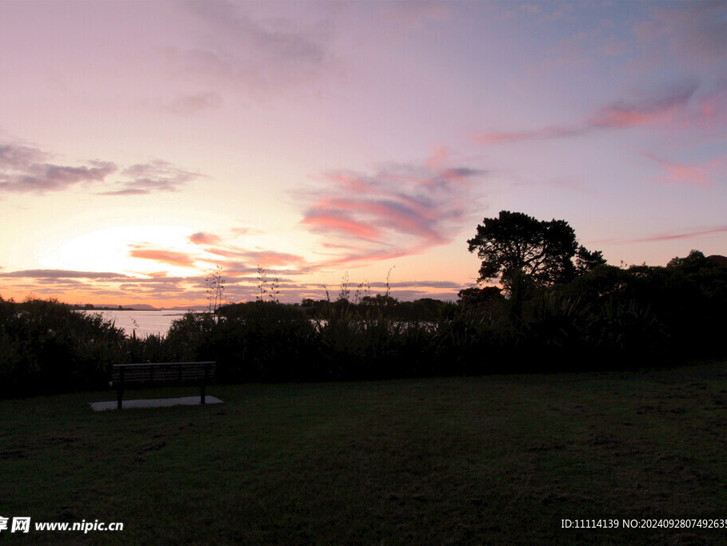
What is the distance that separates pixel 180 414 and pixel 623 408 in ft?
20.5

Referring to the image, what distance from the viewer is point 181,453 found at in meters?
5.29

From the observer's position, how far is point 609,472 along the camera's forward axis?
4.68 m

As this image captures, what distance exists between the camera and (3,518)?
368cm

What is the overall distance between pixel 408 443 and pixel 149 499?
259cm

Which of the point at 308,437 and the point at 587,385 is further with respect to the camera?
the point at 587,385

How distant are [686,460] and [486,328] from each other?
8457mm

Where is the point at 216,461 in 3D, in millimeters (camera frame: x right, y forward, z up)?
(-1379, 5004, -1767)

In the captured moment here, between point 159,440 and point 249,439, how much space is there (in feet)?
3.15

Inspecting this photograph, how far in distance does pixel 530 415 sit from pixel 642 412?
60.6 inches

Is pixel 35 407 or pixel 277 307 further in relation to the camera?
pixel 277 307

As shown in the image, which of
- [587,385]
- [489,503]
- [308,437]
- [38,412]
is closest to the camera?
[489,503]

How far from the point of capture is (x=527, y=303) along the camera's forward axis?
1491 centimetres

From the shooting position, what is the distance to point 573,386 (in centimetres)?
1018

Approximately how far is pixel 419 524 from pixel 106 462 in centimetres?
308

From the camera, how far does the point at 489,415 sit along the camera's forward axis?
7.15 meters

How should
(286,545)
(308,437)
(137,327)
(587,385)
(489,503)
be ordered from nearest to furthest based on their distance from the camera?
(286,545) < (489,503) < (308,437) < (587,385) < (137,327)

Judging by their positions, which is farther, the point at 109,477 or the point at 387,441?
the point at 387,441

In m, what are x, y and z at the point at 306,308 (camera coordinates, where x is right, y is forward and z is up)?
(-1.41, 13.28, -0.89)

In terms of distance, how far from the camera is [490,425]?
6.51m

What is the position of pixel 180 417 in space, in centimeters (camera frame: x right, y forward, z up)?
(-245, 714, -193)

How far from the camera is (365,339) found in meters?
12.4

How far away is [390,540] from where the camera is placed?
11.3ft
